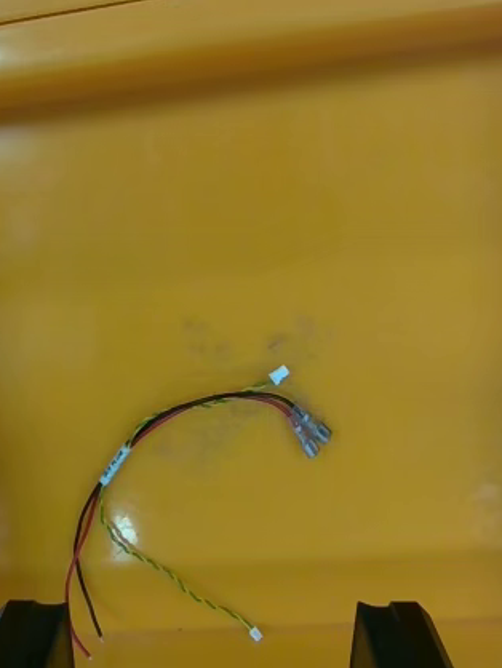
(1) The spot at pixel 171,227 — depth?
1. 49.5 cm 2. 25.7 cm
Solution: 2.
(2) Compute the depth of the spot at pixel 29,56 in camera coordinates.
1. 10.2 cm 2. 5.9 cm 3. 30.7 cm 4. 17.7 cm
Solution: 4.
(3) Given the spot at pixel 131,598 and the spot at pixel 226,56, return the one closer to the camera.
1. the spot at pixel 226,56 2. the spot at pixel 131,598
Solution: 1.
